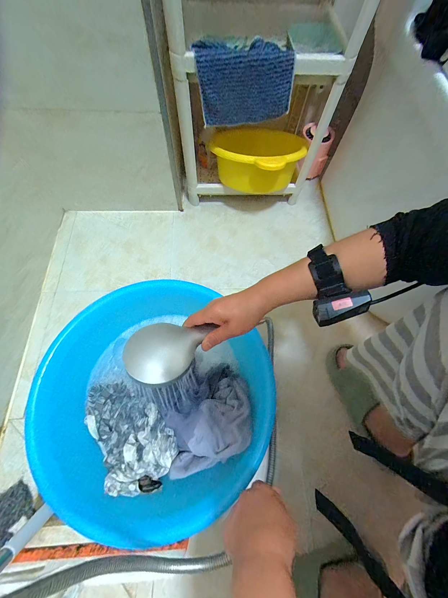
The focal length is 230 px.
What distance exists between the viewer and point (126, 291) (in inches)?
19.24

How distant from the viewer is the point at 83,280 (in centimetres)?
64.3

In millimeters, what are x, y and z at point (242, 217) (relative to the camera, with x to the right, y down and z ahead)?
(59, -263, 750)

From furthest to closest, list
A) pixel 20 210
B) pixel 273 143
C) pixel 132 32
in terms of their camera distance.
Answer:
pixel 273 143 > pixel 20 210 > pixel 132 32

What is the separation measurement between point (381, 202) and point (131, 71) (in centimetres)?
76.7

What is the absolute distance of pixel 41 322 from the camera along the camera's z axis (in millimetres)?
585

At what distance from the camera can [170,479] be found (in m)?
0.404

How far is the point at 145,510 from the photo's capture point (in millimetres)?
365

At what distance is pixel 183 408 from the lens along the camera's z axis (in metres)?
0.413

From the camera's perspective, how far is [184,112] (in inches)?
20.54

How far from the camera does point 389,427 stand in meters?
0.450

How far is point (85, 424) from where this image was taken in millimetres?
462

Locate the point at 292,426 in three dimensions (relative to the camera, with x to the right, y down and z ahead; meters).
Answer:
(0.153, 0.285, 0.519)

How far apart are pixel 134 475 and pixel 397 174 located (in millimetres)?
972

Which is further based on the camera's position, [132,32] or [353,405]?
[353,405]

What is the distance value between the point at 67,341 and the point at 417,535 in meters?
0.587

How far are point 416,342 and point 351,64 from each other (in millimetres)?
547

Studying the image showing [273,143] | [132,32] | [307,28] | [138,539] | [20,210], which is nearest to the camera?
[138,539]

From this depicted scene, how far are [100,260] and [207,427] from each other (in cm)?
53.4

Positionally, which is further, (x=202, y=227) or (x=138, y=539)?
(x=202, y=227)

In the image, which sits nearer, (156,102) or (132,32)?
(132,32)

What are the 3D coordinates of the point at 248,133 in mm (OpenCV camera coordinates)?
(70, -474, 669)

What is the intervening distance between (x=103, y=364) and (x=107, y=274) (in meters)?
0.261
